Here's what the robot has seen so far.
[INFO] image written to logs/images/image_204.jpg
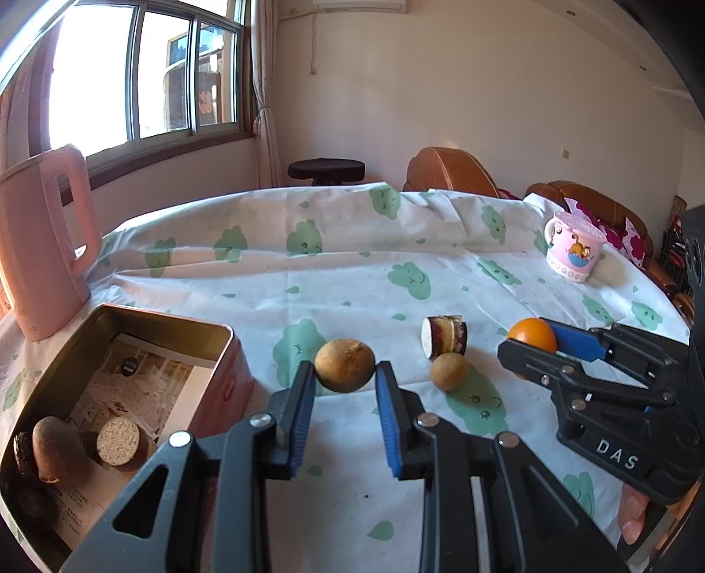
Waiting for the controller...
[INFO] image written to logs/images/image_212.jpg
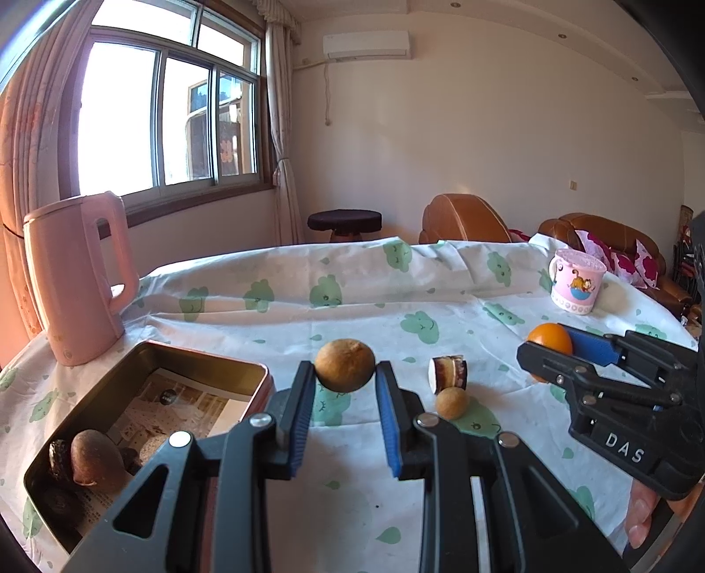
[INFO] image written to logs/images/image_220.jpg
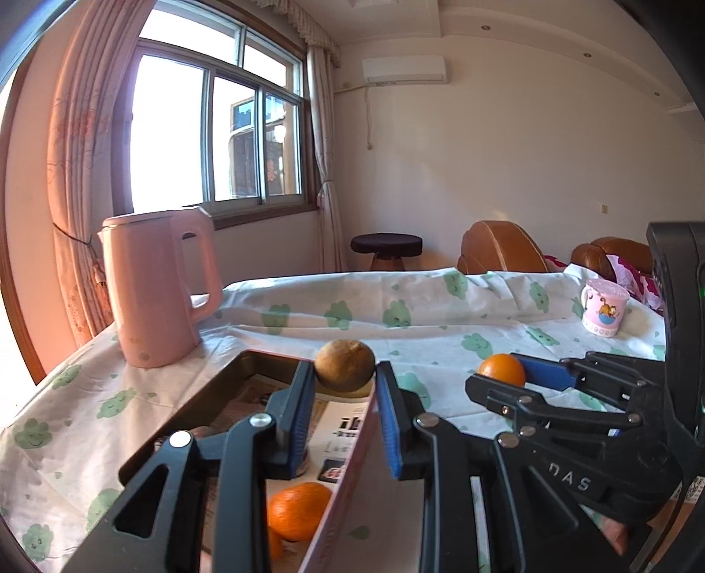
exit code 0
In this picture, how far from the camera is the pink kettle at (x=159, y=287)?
~30.1 cm.
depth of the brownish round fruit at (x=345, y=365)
~11.0 cm.
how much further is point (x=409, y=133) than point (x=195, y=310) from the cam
~173.9 cm.
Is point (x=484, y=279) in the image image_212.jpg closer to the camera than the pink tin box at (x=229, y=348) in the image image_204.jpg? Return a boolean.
False
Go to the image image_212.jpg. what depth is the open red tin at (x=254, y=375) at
~19.0 cm.
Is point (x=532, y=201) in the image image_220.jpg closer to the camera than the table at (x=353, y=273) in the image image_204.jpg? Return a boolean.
False
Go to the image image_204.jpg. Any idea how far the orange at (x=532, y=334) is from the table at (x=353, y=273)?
~19.1 cm.
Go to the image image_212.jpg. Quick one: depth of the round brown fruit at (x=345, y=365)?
~11.0 cm.
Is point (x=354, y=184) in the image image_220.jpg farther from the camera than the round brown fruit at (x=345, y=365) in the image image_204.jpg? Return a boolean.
True
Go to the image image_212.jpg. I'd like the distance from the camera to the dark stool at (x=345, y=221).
~192.4 cm.
